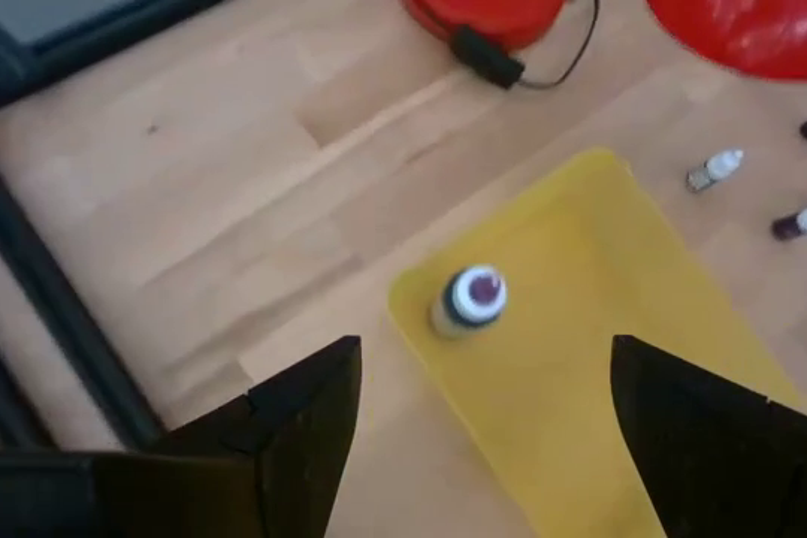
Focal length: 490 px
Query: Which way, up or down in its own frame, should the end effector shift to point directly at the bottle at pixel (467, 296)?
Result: You'd move down.
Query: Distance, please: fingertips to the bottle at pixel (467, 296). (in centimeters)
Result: 14.5 cm in a straight line.
